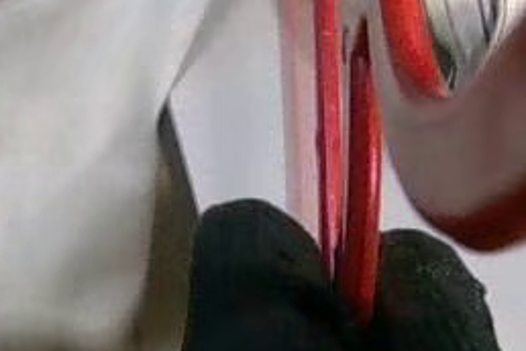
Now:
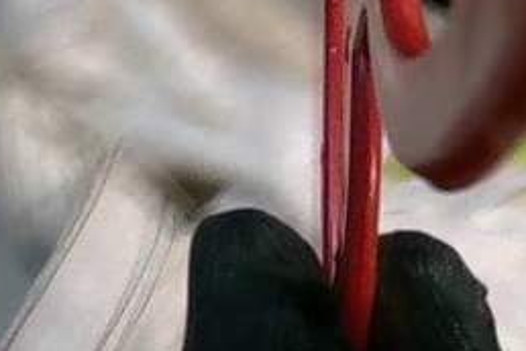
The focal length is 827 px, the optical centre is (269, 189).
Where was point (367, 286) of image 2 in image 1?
on the gripper
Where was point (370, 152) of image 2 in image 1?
on the gripper
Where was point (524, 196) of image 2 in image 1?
out of view
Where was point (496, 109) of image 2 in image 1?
on the gripper
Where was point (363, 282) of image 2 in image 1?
on the gripper
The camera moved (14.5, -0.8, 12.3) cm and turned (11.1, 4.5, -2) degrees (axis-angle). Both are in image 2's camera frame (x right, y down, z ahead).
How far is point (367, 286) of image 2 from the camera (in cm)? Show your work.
Same point in image 1: it moves with the camera, so can't triangulate
Depth by eye ≈ 7.8 cm
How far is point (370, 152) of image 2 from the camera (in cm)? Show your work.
Same point in image 1: it moves with the camera, so can't triangulate
Depth by eye ≈ 8.3 cm
